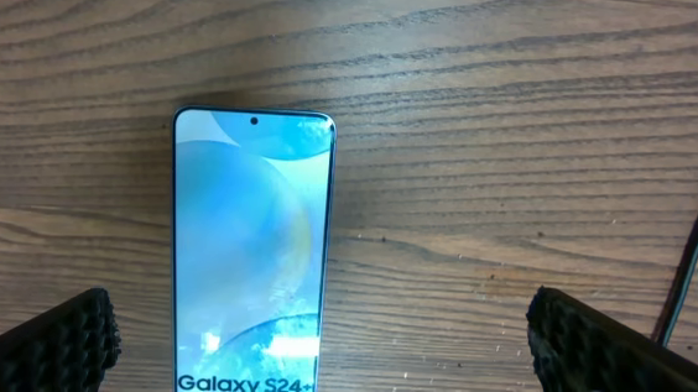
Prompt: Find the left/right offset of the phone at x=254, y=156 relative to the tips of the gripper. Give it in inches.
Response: Left: 1.0 in

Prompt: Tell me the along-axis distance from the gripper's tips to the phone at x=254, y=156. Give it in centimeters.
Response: About 10.1 cm

